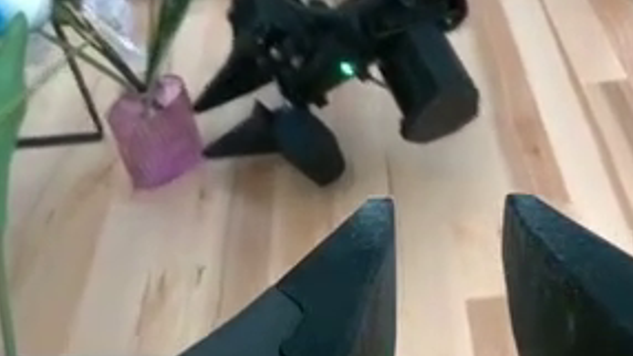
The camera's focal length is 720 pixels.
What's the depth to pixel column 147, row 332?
Looks like 50 cm.
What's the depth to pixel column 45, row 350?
Looks like 50 cm.
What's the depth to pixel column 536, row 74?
Looks like 63 cm.
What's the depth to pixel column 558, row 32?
Looks like 67 cm.
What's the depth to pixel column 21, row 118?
Looks like 35 cm.
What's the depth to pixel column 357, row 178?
Looks like 57 cm.
